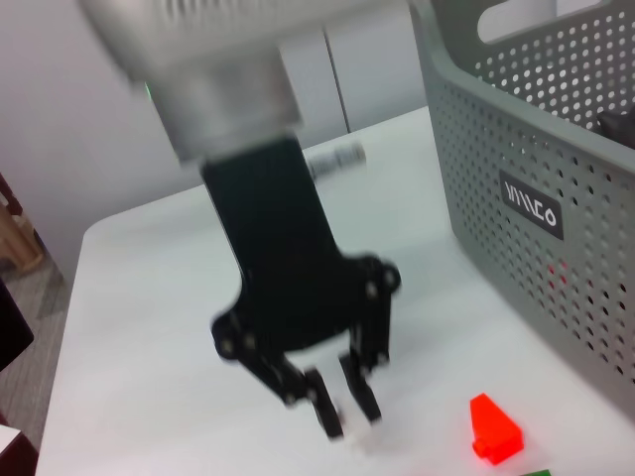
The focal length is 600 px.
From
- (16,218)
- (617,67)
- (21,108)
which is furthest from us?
(16,218)

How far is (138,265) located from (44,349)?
1.50m

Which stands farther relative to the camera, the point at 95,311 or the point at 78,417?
the point at 95,311

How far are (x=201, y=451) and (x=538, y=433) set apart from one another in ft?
0.64

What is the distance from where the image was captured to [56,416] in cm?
42.9

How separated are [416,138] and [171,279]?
0.30 metres

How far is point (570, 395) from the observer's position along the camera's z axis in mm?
331

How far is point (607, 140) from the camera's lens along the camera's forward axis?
235 mm

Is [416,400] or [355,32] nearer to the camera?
[416,400]

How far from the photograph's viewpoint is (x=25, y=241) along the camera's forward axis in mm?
2381

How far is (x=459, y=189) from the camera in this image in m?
0.41

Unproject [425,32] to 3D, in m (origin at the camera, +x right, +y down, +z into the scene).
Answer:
(0.059, -0.123, 0.354)

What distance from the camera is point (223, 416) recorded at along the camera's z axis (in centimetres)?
38.4

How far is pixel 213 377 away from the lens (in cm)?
41.8

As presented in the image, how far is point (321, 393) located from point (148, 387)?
173 millimetres

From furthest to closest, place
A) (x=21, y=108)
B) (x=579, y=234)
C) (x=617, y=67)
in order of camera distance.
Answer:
1. (x=21, y=108)
2. (x=617, y=67)
3. (x=579, y=234)

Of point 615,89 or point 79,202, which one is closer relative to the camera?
point 615,89

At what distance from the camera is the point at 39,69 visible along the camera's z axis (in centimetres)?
63.4

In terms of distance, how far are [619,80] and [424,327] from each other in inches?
10.55

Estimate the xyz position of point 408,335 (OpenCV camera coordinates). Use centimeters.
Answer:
(5.6, 6.3, 40.1)

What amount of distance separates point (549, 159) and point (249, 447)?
0.23 meters

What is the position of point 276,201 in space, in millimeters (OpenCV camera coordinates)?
(-21, -18, 271)

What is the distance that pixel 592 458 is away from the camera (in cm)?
29.7
